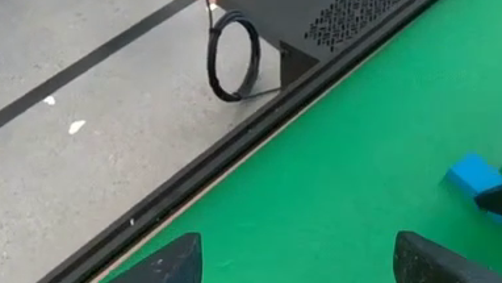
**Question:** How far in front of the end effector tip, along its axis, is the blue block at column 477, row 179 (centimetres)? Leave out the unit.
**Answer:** 23.6

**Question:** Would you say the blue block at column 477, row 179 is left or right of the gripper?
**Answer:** right

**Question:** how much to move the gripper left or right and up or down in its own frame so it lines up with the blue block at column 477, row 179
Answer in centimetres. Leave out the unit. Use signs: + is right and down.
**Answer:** [17.0, 6.1]

